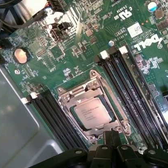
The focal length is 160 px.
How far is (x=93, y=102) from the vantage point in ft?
0.681

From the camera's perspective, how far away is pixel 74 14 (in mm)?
185

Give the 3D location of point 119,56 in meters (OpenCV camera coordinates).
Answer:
(0.040, -0.031, 0.176)

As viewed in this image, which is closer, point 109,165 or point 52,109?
point 109,165

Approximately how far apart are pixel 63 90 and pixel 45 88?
0.094ft

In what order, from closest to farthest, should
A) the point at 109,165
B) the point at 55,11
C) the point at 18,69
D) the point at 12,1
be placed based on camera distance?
the point at 109,165 → the point at 12,1 → the point at 55,11 → the point at 18,69

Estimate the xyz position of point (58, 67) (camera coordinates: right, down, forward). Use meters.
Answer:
(-0.033, -0.022, 0.217)

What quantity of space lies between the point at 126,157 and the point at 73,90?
0.135 meters

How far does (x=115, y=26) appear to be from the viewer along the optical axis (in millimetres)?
174

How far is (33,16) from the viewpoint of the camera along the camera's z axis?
7.76 inches

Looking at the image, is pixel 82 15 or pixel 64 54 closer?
pixel 82 15

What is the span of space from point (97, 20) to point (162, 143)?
6.79 inches

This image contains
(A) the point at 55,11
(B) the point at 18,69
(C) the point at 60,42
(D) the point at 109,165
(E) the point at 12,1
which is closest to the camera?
(D) the point at 109,165

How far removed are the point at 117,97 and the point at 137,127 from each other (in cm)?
4.9

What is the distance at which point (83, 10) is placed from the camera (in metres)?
0.180

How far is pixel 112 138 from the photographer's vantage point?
0.126m

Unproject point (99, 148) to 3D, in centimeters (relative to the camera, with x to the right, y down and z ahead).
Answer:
(1.0, 4.2, 10.3)

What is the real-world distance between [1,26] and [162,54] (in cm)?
18.6

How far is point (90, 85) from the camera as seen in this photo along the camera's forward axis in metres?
0.204

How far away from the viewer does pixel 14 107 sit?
0.776 ft

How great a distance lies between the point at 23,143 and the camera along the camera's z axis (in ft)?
0.735

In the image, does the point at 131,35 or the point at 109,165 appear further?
the point at 131,35

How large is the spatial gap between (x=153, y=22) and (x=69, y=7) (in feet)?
0.309
